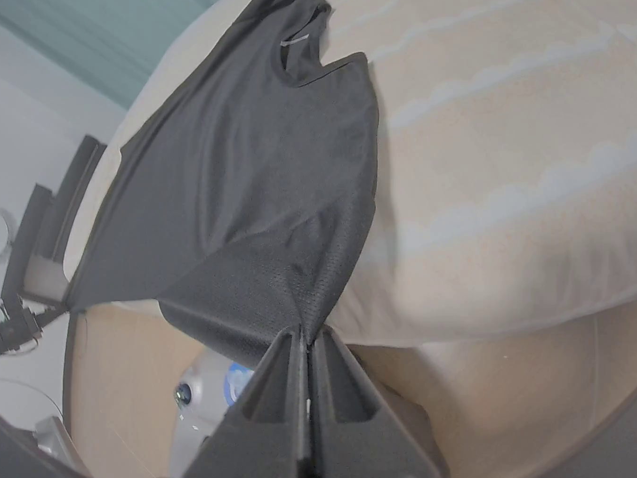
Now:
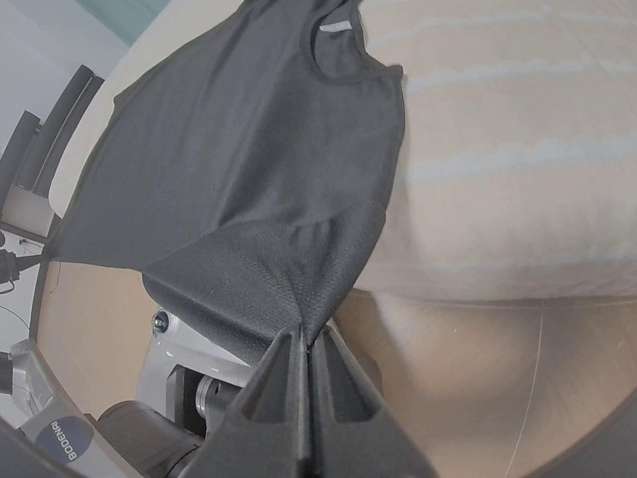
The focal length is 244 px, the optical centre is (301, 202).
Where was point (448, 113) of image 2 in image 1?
[467, 139]
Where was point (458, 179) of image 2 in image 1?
[497, 229]
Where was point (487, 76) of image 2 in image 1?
[503, 80]
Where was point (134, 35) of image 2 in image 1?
[131, 97]
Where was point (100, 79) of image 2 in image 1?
[104, 145]
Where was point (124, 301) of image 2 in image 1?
[152, 364]
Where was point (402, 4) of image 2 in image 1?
[381, 16]
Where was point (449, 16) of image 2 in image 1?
[437, 17]
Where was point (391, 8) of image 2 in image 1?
[370, 23]
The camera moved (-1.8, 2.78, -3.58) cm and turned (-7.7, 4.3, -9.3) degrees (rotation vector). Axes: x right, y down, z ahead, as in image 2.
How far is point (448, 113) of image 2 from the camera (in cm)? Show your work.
Same point in image 1: (467, 139)
Lens distortion: too large to triangulate
Depth ≈ 15.2 cm
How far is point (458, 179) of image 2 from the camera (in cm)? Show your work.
Same point in image 1: (497, 229)
Lens distortion: too large to triangulate
Depth ≈ 13.7 cm
